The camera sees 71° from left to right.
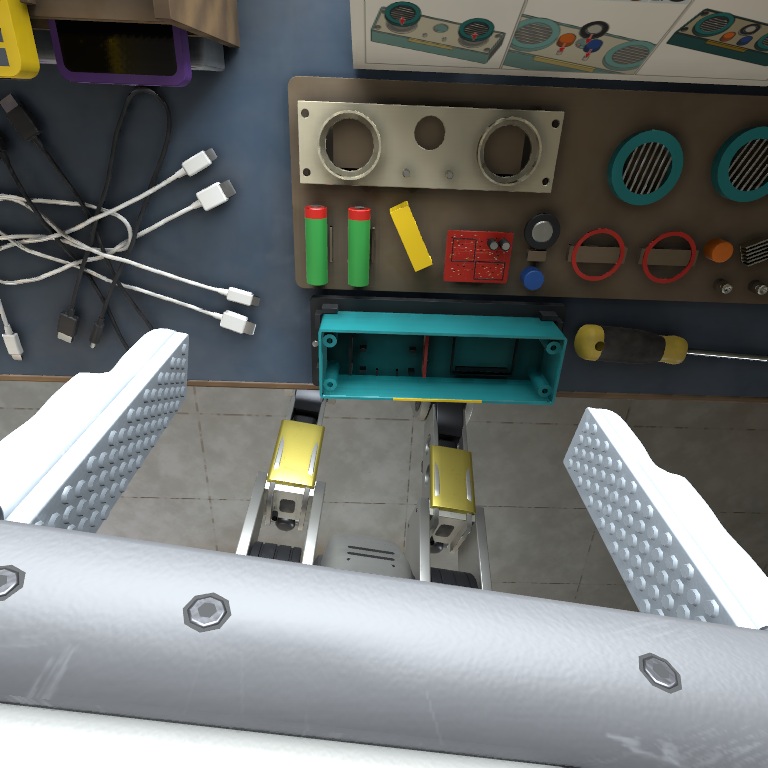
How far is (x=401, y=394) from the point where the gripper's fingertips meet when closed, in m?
0.333

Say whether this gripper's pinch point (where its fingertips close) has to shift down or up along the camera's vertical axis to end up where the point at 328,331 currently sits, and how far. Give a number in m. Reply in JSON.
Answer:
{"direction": "up", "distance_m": 0.049}

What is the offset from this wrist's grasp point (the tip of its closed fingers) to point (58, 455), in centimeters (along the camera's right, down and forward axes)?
(-5.5, 0.7, -6.3)

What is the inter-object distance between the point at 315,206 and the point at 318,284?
64mm

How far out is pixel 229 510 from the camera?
5.601 feet

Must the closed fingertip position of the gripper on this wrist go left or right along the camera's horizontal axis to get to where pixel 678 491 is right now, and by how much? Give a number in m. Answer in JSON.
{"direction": "right", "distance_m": 0.065}

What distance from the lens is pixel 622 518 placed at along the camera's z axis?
126mm

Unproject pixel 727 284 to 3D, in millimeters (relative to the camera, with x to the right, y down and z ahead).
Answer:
(300, -87, 471)

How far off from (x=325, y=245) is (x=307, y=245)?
0.015 m

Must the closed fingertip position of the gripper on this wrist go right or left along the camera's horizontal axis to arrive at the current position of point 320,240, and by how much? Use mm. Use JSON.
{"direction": "left", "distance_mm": 54}

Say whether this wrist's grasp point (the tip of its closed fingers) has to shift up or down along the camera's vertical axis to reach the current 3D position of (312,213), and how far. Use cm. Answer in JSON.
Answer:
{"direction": "up", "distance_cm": 14.3}

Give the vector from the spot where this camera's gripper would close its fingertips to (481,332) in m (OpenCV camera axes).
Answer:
(0.081, -0.049, 0.304)

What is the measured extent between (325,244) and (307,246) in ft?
0.050

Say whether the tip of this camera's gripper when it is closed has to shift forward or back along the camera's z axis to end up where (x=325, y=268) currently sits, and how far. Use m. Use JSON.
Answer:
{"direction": "forward", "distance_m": 0.309}

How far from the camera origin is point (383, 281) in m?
0.481

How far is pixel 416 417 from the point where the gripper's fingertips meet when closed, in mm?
823

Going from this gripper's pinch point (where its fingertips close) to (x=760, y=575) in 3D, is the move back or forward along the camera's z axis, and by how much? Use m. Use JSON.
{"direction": "back", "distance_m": 0.052}

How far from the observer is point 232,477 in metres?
1.648

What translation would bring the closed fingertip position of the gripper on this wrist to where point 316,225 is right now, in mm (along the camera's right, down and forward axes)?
(-56, -135, 289)

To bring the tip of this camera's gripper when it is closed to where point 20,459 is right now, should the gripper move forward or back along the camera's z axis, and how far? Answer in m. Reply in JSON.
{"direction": "back", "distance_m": 0.065}
